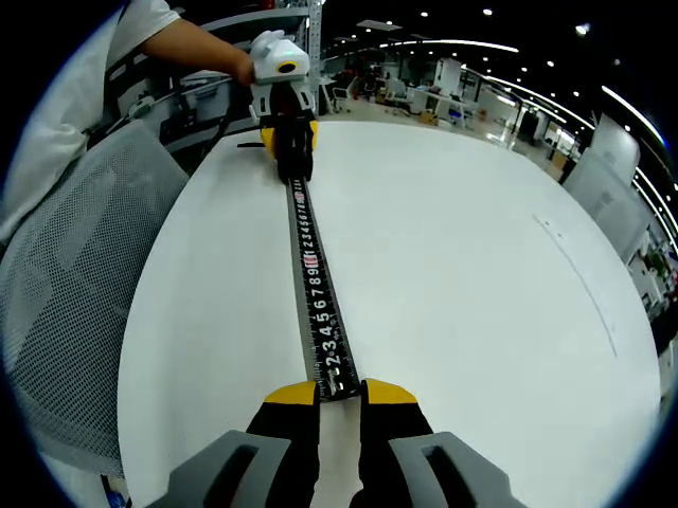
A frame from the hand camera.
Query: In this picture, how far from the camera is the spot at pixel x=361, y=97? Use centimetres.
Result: approx. 403 cm
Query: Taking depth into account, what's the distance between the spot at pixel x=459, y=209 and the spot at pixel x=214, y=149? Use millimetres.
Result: approx. 496 mm
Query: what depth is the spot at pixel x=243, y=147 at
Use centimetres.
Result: approx. 38 cm
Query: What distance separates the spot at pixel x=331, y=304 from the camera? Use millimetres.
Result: approx. 153 mm
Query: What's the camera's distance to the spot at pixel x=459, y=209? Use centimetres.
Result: approx. 25 cm
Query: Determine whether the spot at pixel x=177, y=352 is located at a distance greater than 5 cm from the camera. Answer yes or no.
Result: yes
